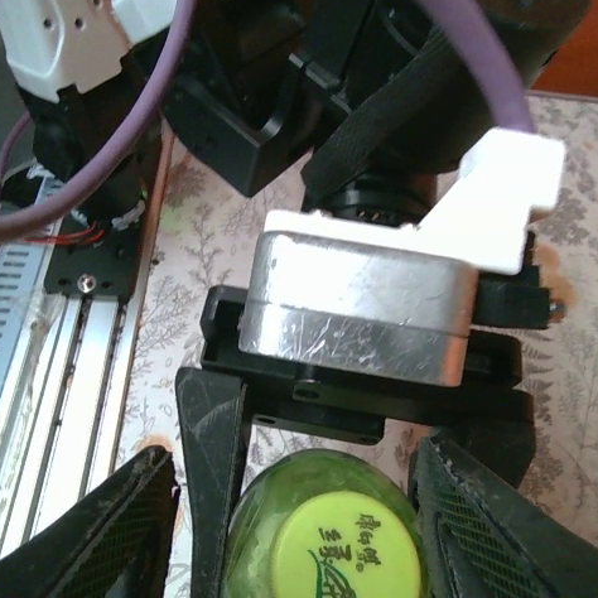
whats the distance to the green bottle @ 321,527 from the gripper fingers
Reply in plain English.
=> The gap between the jaw tips and the green bottle @ 321,527 is about 1.3 cm.
What depth does the camera see the yellow-green bottle cap @ 341,546 at? Reply in plain English.
=> The photo places the yellow-green bottle cap @ 341,546 at a depth of 9.5 cm.
Left/right offset of the yellow-green bottle cap @ 341,546 with respect to the end effector? Reply in plain English.
=> To line the gripper up with the yellow-green bottle cap @ 341,546, it needs to move 0.8 cm to the right.
